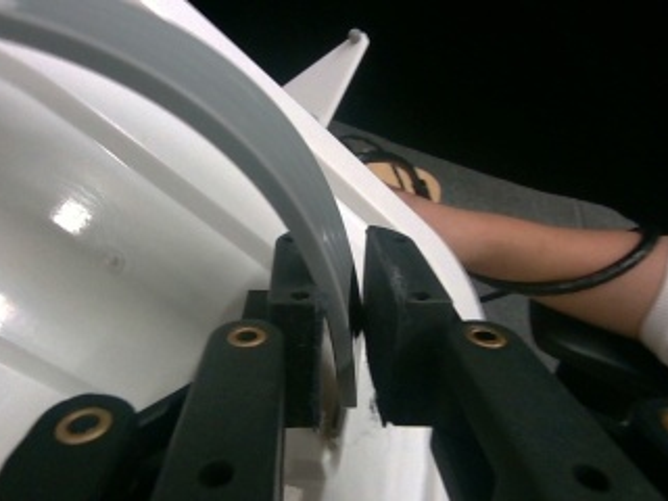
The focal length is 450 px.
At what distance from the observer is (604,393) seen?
0.419 metres

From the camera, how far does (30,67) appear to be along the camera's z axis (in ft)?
0.363

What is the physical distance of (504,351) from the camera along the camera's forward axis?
7.3 cm

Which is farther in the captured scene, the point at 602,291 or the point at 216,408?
the point at 602,291

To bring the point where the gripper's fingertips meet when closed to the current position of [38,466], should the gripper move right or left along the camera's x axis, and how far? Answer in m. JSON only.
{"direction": "left", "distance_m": 0.035}

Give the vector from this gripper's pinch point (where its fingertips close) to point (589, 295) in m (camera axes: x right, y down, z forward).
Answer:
(0.198, 0.027, 0.254)

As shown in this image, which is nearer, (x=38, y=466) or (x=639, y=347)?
(x=38, y=466)

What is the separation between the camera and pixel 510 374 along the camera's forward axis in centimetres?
6.7

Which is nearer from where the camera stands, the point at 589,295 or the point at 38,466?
the point at 38,466

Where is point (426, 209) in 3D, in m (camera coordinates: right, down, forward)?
(0.065, -0.029, 0.328)

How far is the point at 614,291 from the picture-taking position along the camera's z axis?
1.201 ft

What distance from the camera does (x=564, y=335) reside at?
38.9cm

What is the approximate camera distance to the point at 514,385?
0.214 ft

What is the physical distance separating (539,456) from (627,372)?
0.399 meters

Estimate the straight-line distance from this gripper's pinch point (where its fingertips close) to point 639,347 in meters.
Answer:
0.383

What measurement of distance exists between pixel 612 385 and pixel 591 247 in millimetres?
129

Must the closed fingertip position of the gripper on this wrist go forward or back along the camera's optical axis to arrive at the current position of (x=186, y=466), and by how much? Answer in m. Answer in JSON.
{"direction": "back", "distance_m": 0.065}

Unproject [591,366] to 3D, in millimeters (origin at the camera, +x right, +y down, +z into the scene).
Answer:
(211, 96, 389)

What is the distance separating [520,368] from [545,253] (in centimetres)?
31.3

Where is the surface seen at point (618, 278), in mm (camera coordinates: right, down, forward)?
(218, 22, 364)

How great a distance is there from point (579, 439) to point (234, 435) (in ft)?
0.135

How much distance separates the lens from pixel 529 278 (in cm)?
36.0

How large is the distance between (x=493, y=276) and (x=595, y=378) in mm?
152

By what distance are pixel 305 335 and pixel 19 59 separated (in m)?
0.103

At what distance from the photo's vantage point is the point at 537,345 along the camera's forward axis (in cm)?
40.2
